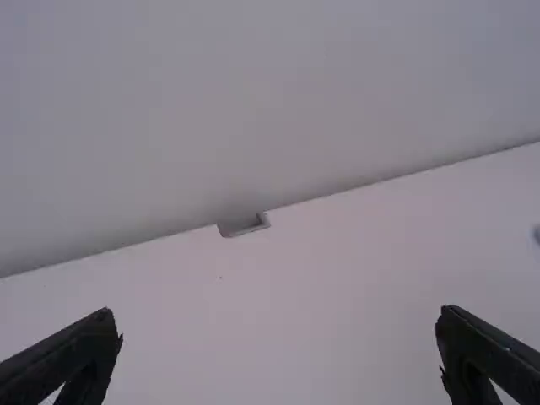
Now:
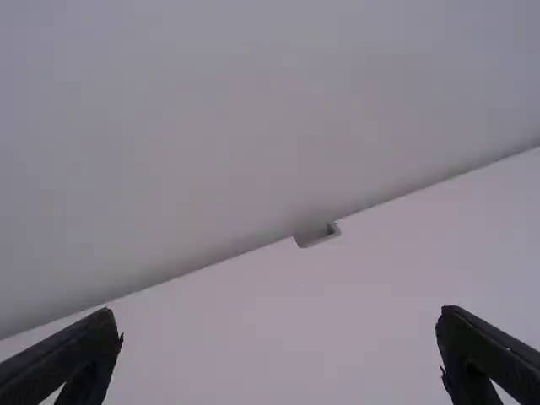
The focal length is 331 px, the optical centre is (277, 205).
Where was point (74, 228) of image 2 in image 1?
out of view
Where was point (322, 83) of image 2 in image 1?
[266, 54]
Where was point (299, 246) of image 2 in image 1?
[223, 236]
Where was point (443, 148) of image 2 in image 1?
[380, 149]
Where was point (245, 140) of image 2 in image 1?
[169, 104]
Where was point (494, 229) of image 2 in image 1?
[422, 233]
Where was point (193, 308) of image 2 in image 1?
[84, 299]
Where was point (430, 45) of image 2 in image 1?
[381, 36]
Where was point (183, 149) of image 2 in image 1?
[88, 103]
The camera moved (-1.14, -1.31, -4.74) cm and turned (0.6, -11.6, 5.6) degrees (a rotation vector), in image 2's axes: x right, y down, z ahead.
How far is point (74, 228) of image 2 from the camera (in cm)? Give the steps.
In image 1: out of view, so can't triangulate
Depth ≈ 40.7 cm
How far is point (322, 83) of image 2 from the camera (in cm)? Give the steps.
In image 1: (266, 54)
Lens distortion: small
With the camera's turn undone = (266, 54) rotated by (-0.6, 11.6, -5.6) degrees = (319, 55)
Disparity in y = 55 − 83 = -28 px
Pixels from centre = 55 − 205 = -150 px
Depth = (focal length × move down − pixels from centre × move ahead) / disparity = (331 × (-1.31) − (-150) × (-4.74)) / (-28) = (-433.61 − 711) / (-28) = -1144.61 / (-28) = 40.9 cm
